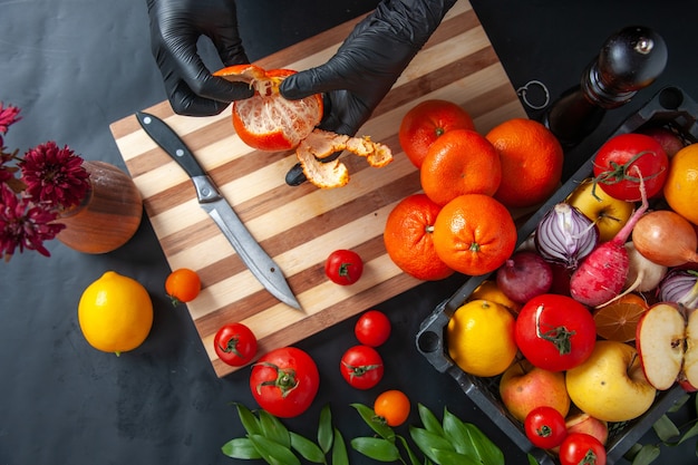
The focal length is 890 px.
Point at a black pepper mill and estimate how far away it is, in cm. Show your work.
Pixel: (608, 83)
Edge pixels: (555, 134), (658, 35)
Apparent size = sqrt((658 - 555)**2 + (134 - 35)**2) = 143 px
Real size ~ 11.4 cm
Depth = focal length * real size / apparent size = 890 * 11.4 / 143 = 71.0 cm
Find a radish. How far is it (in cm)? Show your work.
Pixel: (607, 264)
Edge pixels: (584, 303), (643, 183)
Apparent size = sqrt((643 - 584)**2 + (303 - 183)**2) = 134 px
Real size ~ 10.4 cm
Depth = focal length * real size / apparent size = 890 * 10.4 / 134 = 69.1 cm
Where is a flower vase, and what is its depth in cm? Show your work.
Pixel: (103, 212)
Edge pixels: (80, 251), (124, 173)
Apparent size = sqrt((124 - 80)**2 + (251 - 173)**2) = 90 px
Real size ~ 7.9 cm
Depth = focal length * real size / apparent size = 890 * 7.9 / 90 = 78.1 cm
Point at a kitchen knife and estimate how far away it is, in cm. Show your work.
Pixel: (221, 210)
Edge pixels: (143, 112), (297, 308)
Apparent size = sqrt((297 - 143)**2 + (308 - 112)**2) = 249 px
Real size ~ 22.9 cm
Depth = focal length * real size / apparent size = 890 * 22.9 / 249 = 81.9 cm
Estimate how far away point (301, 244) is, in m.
0.826
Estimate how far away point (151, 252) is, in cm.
85.6
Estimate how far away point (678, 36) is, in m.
0.873
